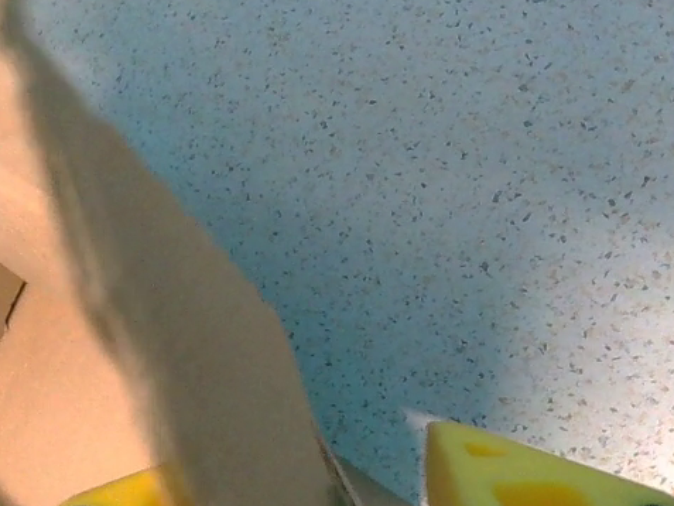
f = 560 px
So how far away from us is the surface at [236, 178] in this picture?
=> Roughly 30.6 cm
Find the distance between the surface at [664, 170] and the camera.
=> Roughly 22.1 cm
the depth at the surface at [404, 17]?
=> Roughly 27.9 cm
